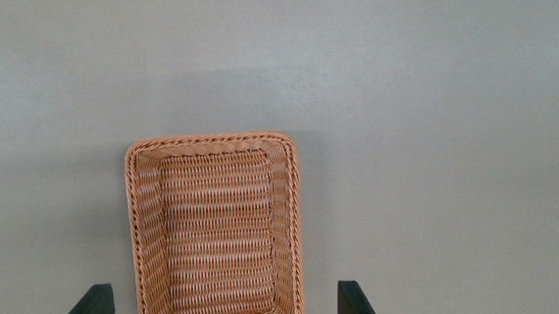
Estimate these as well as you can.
Input: left or right to line up w/ the basket seen at column 136, row 248?
Output: left
Input: Along the gripper's pointing direction, how far is the fingertip plane from the basket seen at column 136, row 248? Measure in mm.
Output: 379 millimeters
